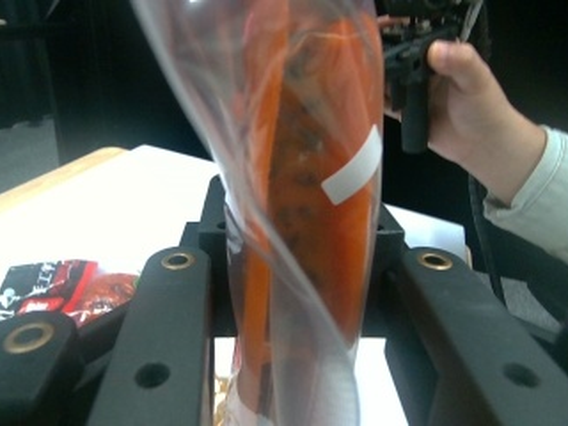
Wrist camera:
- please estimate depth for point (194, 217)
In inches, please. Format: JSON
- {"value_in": 18.3}
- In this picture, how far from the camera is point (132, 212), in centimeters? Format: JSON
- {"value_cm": 45.9}
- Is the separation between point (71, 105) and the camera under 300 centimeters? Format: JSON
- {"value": true}
